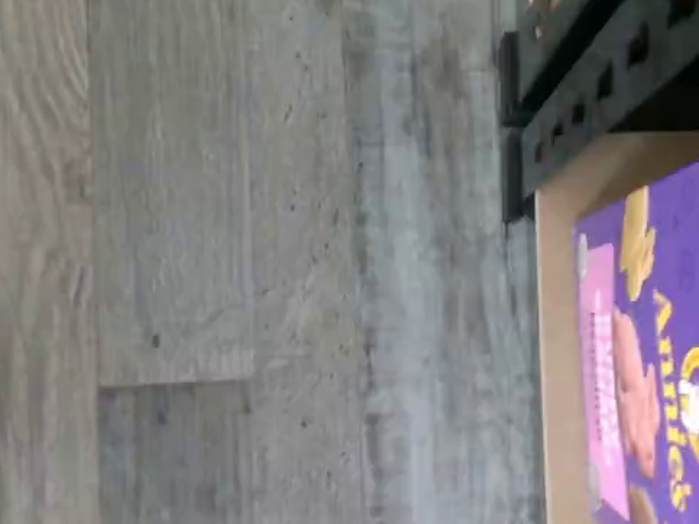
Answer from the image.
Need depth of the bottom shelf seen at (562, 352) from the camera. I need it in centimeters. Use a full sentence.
Along the camera's viewing axis, the bottom shelf seen at (562, 352) is 41.0 centimeters out.

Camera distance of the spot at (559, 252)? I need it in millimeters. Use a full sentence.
The estimated depth of the spot at (559, 252) from the camera is 414 millimeters.

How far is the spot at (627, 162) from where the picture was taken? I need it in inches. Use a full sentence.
The camera sees the spot at (627, 162) at a depth of 16.4 inches.

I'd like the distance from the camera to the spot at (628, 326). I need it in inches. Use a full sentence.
Seen from the camera, the spot at (628, 326) lies at a depth of 12.1 inches.

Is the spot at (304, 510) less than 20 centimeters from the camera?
No.

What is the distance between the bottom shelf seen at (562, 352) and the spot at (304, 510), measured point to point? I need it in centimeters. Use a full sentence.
The Euclidean distance from the bottom shelf seen at (562, 352) to the spot at (304, 510) measures 16.8 centimeters.

